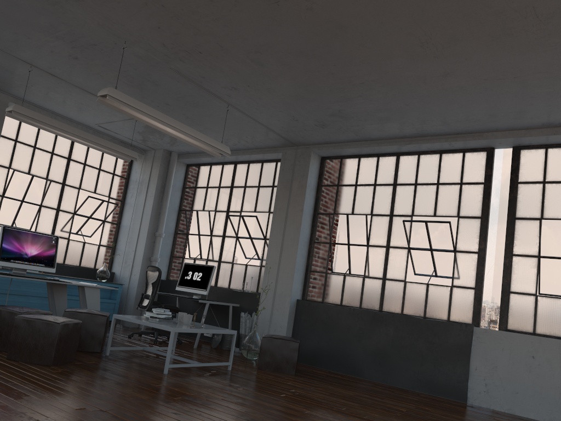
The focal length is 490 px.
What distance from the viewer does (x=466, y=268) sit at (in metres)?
6.13

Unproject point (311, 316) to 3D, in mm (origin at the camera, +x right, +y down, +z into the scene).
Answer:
(451, 1339, 7075)

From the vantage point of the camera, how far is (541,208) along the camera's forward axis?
579 centimetres

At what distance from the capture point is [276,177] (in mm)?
8174

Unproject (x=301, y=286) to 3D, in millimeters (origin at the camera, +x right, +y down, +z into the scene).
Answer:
(311, 953, 7358)

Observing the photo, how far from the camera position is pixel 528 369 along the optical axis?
5399 millimetres

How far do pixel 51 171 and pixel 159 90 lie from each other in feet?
10.2

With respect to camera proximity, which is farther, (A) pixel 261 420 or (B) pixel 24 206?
(B) pixel 24 206

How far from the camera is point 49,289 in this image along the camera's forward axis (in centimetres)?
674

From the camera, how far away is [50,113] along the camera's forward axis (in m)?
7.77

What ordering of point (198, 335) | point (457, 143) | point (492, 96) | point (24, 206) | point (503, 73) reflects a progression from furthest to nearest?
point (24, 206)
point (198, 335)
point (457, 143)
point (492, 96)
point (503, 73)

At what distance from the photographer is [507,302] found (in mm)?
5760

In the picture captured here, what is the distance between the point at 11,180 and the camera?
24.7 ft

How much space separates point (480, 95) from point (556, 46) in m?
1.08

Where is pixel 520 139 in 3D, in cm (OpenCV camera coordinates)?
(289, -101, 583)

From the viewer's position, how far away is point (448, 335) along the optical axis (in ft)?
19.5

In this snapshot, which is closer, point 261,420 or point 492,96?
point 261,420

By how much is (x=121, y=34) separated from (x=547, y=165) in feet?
16.6

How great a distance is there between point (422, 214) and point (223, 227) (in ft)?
11.7

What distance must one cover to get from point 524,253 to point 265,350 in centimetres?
332

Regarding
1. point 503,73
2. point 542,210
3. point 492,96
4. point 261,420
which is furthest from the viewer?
point 542,210

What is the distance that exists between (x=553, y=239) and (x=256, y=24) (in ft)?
13.4

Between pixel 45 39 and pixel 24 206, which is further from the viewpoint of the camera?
pixel 24 206
